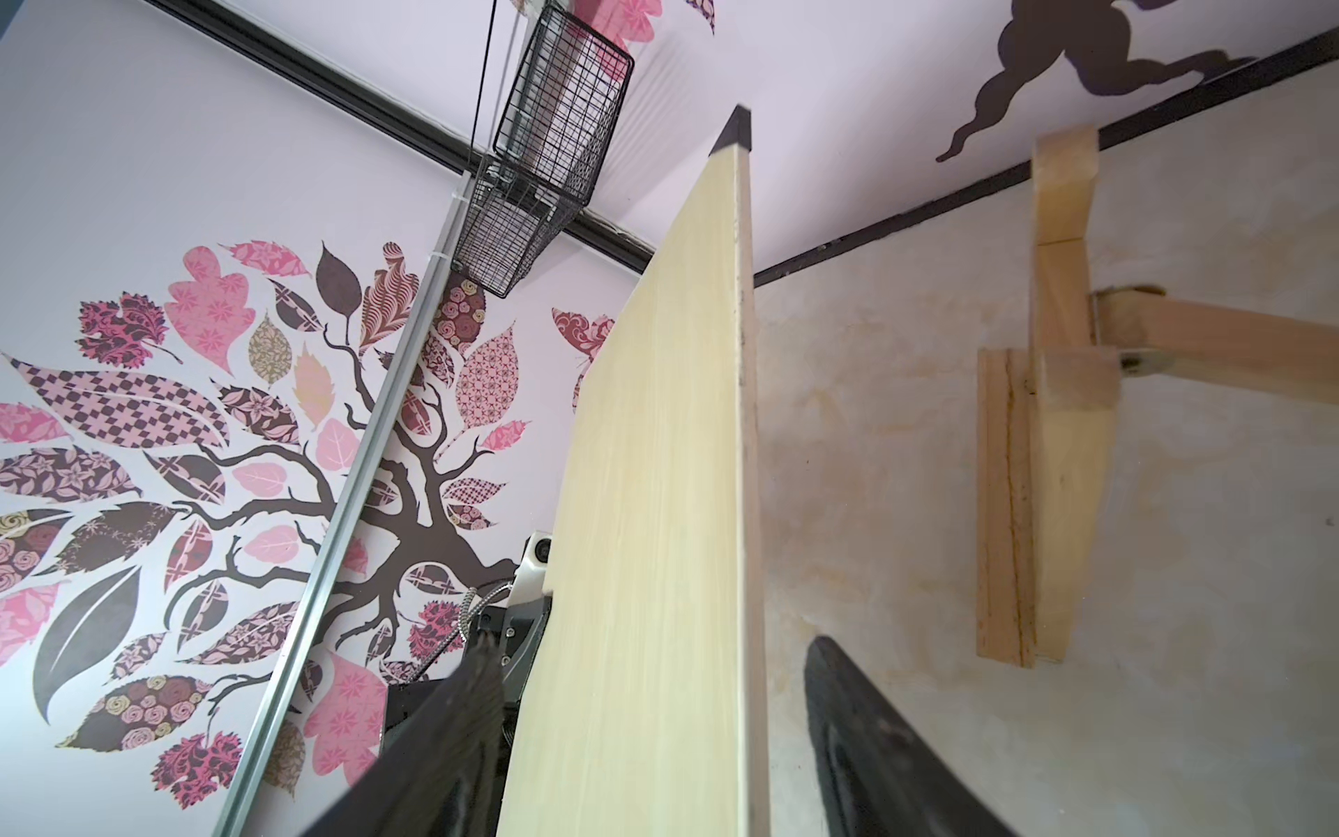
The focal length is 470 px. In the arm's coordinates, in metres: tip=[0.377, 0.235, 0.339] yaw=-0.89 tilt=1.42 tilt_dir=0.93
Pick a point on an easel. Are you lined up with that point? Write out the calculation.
Easel: pixel (1123, 333)
Going straight down, the gripper lands at: (1262, 832)
Error right in the image ≈ 0.092 m, ignoring height (the point only appears left of the landing spot because of the viewpoint)
Error up in the image ≈ 0.085 m
Image right, in the arm's axes = (cos(yaw), sin(yaw)) = (cos(-0.89), sin(-0.89)) = (0.629, -0.777)
Image up, in the arm's axes = (-sin(yaw), cos(yaw)) = (0.777, 0.629)
Move = error right · image right + error up · image up = 0.092 · (0.629, -0.777) + 0.085 · (0.777, 0.629) = (0.124, -0.018) m
New position = tip + move = (0.377, 0.235) + (0.124, -0.018) = (0.501, 0.217) m
Length of the move = √(0.124² + (-0.018)²) = 0.125 m
Lined up (within 0.02 m)? 0.125 ≥ 0.02, so no
